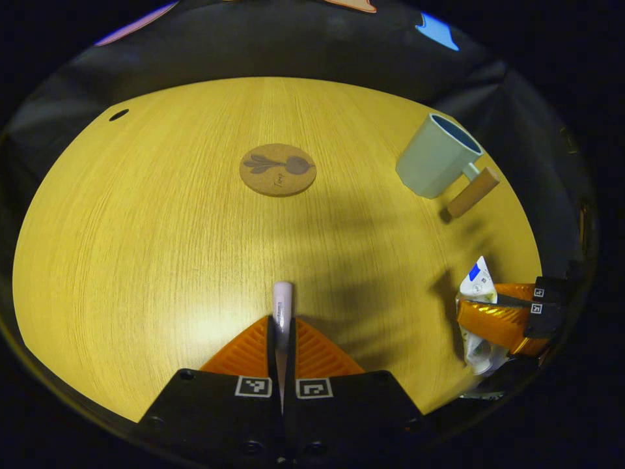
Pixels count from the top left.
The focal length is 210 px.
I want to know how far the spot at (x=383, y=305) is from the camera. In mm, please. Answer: about 178 mm
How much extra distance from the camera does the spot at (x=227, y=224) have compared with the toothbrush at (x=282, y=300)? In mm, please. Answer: about 33 mm
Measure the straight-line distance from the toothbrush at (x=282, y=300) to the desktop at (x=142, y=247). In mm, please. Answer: about 149 mm
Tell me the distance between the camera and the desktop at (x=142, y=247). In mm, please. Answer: about 152 mm
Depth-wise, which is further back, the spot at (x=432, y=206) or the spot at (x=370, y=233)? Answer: the spot at (x=432, y=206)
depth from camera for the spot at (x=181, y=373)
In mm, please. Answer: about 57 mm
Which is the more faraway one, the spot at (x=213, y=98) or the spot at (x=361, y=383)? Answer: the spot at (x=213, y=98)
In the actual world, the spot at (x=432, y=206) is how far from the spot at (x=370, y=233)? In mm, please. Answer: about 120 mm
